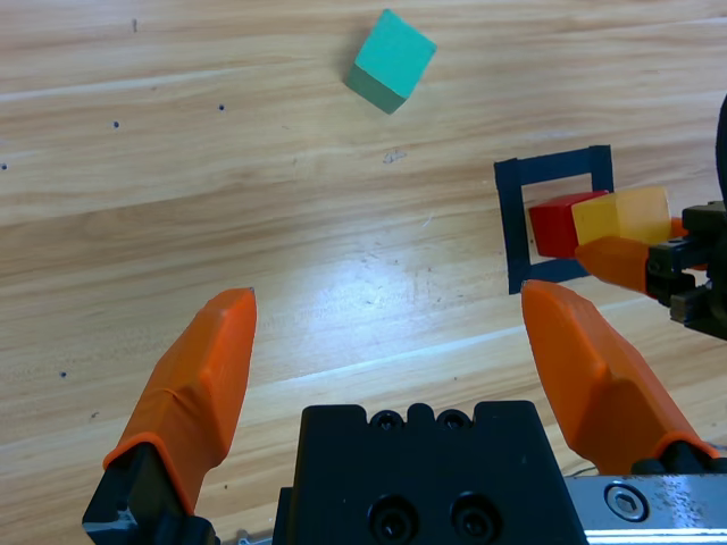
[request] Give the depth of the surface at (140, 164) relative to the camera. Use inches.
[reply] The surface at (140, 164) sits about 11.4in away.
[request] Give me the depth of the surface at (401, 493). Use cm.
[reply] The surface at (401, 493) sits about 6.5cm away.
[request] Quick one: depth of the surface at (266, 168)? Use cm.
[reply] Estimated at 30.6cm.
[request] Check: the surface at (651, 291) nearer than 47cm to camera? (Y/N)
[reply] Y.
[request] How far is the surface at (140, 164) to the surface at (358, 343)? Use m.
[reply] roughly 0.193m
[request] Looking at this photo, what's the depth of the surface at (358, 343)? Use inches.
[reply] 13.1in, roughly.
